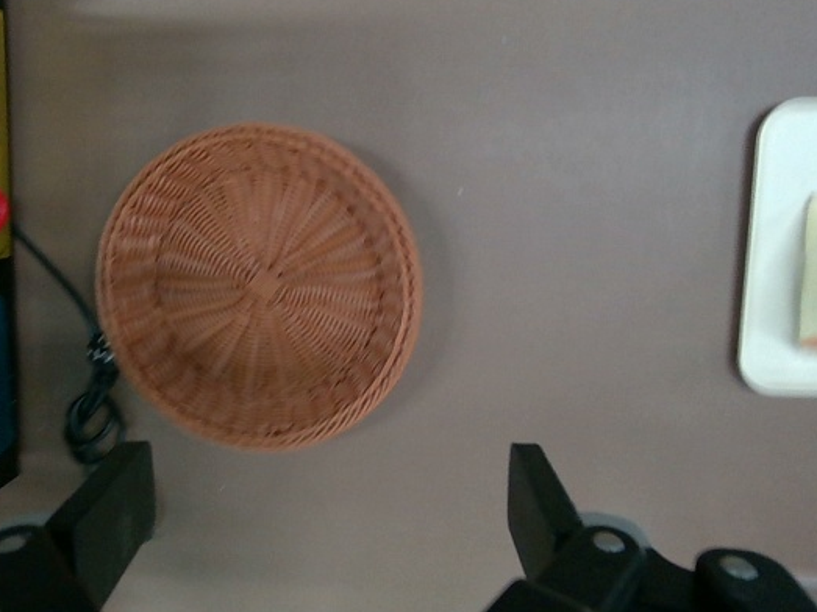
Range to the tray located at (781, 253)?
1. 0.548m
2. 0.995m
1
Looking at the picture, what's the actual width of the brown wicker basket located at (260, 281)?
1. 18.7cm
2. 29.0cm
2
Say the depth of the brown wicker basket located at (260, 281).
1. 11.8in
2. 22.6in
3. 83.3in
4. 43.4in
2
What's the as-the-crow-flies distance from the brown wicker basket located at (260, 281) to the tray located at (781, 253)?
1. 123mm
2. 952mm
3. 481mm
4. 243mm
3
